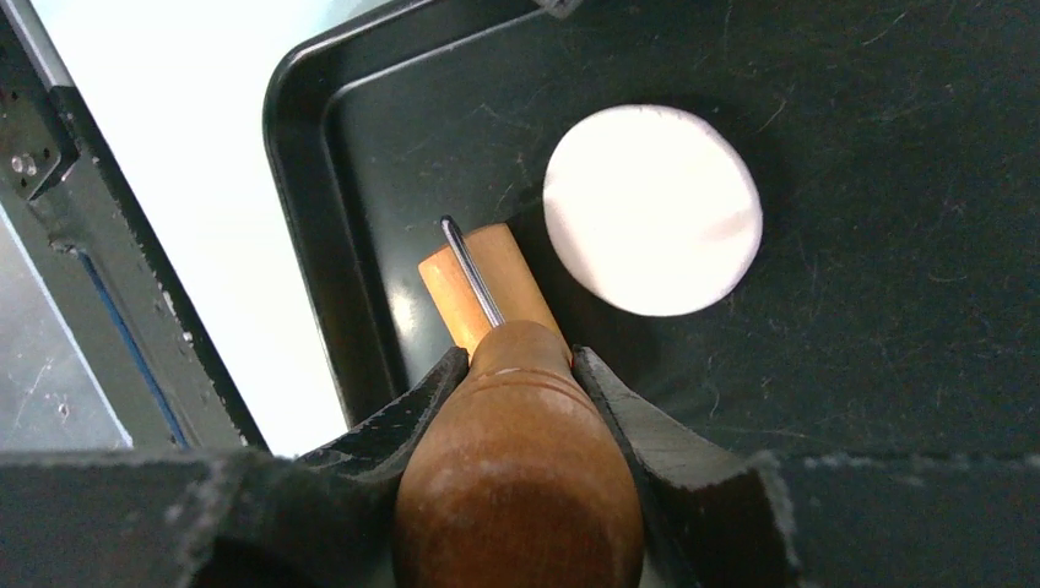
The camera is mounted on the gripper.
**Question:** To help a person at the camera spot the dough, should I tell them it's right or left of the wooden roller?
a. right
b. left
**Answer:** a. right

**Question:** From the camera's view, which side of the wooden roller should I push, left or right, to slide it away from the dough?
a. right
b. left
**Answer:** a. right

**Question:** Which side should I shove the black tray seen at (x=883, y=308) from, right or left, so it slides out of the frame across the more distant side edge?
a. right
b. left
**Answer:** a. right

